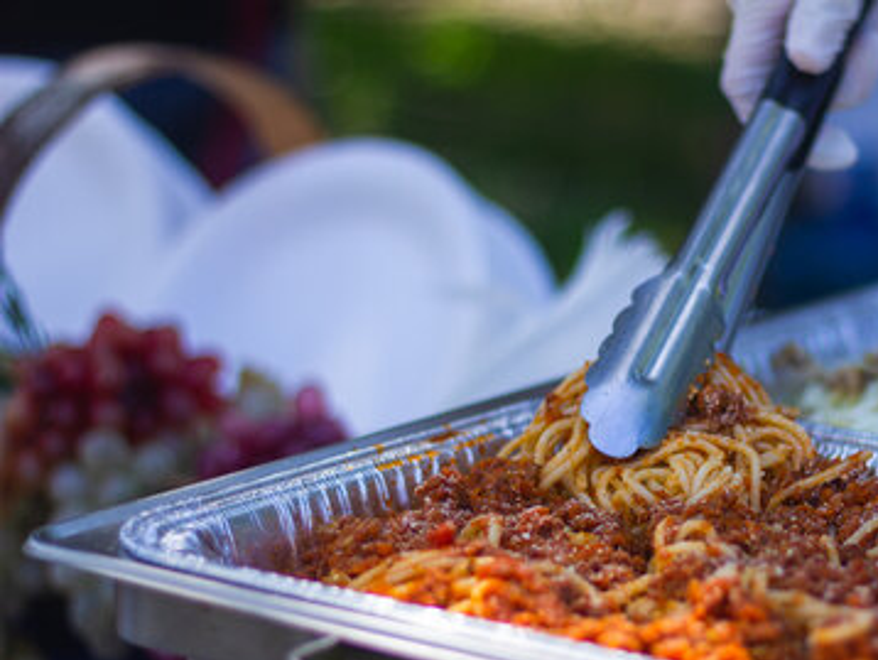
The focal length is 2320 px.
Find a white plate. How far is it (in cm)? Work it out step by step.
Location: (339, 276)
Edges: (160, 271), (489, 283)
Span in pixels = √((489 − 160)² + (283 − 271)²) = 329 px
Physical span ≈ 19.7 cm
Depth = focal length × physical span / span in pixels = 2320 × 19.7 / 329 = 138.9 cm
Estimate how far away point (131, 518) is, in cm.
88.5
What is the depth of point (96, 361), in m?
1.156
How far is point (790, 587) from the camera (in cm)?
84.9
